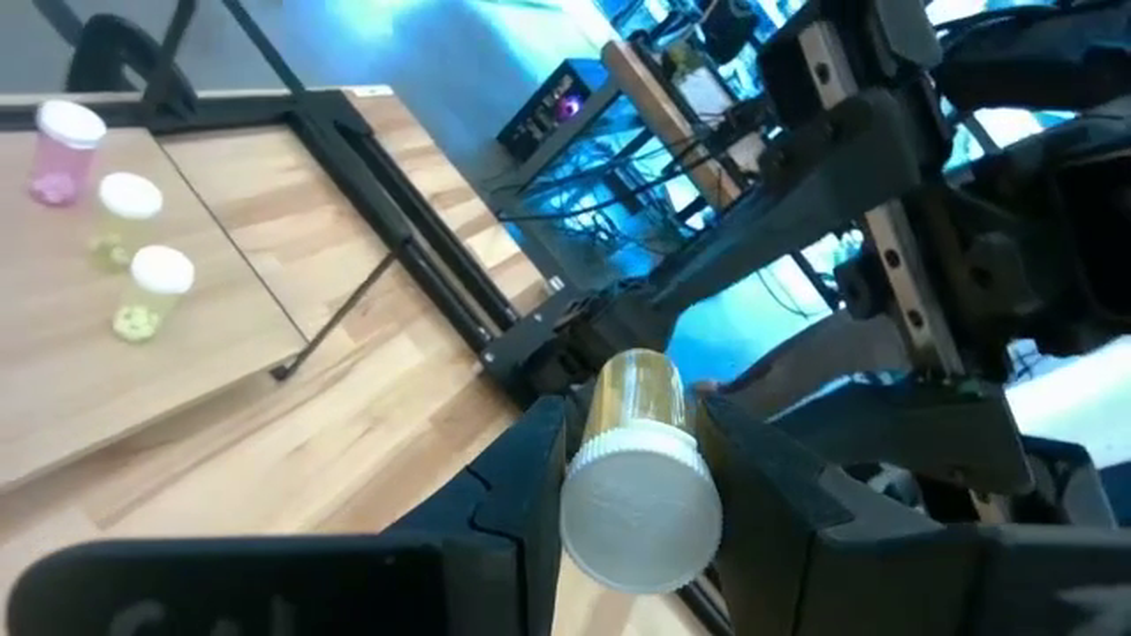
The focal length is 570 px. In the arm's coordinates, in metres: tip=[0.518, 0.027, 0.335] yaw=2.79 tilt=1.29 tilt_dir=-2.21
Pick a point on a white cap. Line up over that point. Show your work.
White cap: pixel (638, 463)
Where the gripper would land: (624, 423)
Offset right in the picture ≈ -0.014 m (as if seen from straight overhead; perspective puts the point's pixel right of the landing spot)
Offset up in the picture ≈ -0.022 m
Picture right, in the arm's axes = (cos(yaw), sin(yaw)) = (cos(2.79), sin(2.79)) = (-0.939, 0.344)
Picture up, in the arm's axes = (-sin(yaw), cos(yaw)) = (-0.344, -0.939)
Move = offset right × picture right + offset up × picture up = -0.014 × (-0.939, 0.344) + (-0.022) × (-0.344, -0.939) = (0.021, 0.016) m
Goal = tip + move = (0.518, 0.027) + (0.021, 0.016) = (0.539, 0.043) m
Length of the move = √(0.021² + 0.016²) = 0.026 m
Lined up before moving (within 0.02 m)? 0.026 ≥ 0.02, so no
